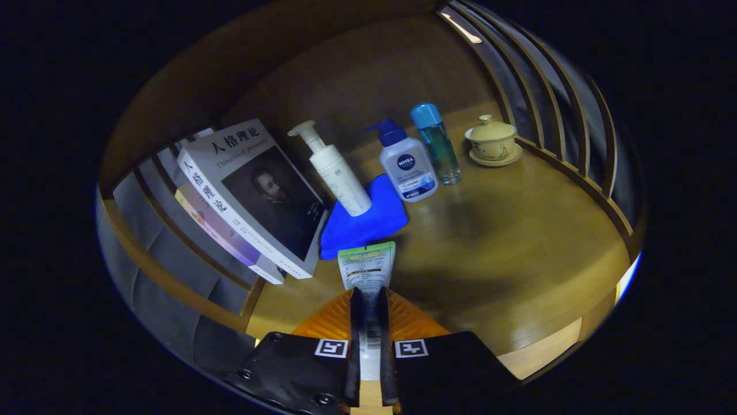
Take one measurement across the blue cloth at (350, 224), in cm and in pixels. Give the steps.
True span ≈ 13.3 cm
Opposite edges: (320, 242), (399, 197)
Span in pixels = √((399 - 320)² + (242 - 197)²) = 91 px
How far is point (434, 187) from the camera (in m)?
0.256
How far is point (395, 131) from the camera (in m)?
0.205
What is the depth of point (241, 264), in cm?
61.6
